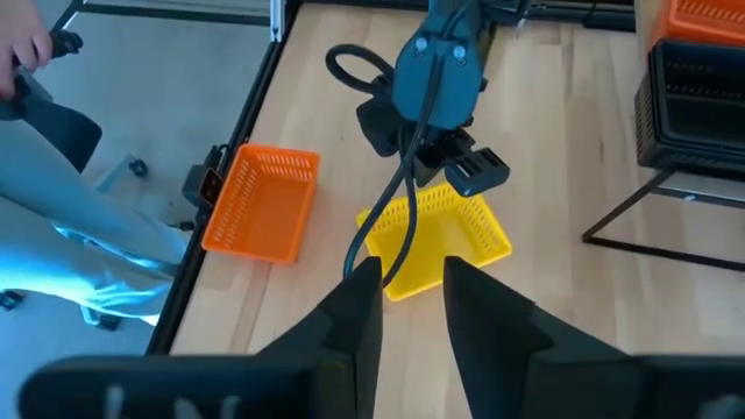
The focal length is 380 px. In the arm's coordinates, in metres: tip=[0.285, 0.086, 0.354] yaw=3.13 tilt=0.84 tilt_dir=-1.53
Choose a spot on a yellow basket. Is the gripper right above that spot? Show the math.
Yellow basket: at (437, 238)
Going straight down, the gripper lands at: (400, 370)
Gap right in the image ≈ 0.054 m
Gap up in the image ≈ 0.162 m
Image right, in the arm's axes = (cos(yaw), sin(yaw)) = (cos(3.13), sin(3.13)) = (-1.000, 0.012)
Image up, in the arm's axes = (-sin(yaw), cos(yaw)) = (-0.012, -1.000)
Move = gap right · image right + gap up · image up = 0.054 · (-1.000, 0.012) + 0.162 · (-0.012, -1.000) = (-0.056, -0.161) m
Goal = tip + move = (0.285, 0.086) + (-0.056, -0.161) = (0.229, -0.075) m
Distance to move = √((-0.056)² + (-0.161)²) = 0.170 m
Lined up (within 0.02 m)? 0.170 ≥ 0.02, so no
